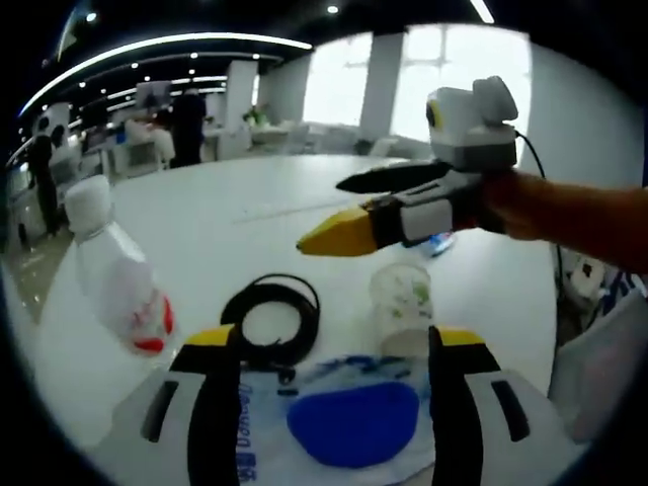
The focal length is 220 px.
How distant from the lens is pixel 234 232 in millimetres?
353

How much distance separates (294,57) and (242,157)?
11.055 feet

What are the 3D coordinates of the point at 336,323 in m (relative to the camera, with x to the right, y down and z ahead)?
(0.004, 0.094, 0.224)

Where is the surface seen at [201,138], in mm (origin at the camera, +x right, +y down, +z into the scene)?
(-1495, -1140, 1933)

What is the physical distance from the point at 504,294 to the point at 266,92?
21.788ft

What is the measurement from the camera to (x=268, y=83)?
4.72m

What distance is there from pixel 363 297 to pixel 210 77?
20.832 feet

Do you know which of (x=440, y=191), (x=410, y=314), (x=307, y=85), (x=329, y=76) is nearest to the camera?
(x=440, y=191)

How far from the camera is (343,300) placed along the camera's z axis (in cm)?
25.5

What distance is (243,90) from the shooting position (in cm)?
411.0

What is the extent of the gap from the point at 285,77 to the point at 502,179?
5795 mm

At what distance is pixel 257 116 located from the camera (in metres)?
2.75

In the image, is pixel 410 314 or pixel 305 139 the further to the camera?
pixel 305 139

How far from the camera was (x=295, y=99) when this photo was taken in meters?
4.11

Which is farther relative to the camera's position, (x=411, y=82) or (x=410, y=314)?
(x=411, y=82)

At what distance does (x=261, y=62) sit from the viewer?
4074 millimetres

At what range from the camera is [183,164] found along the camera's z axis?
192.9 cm
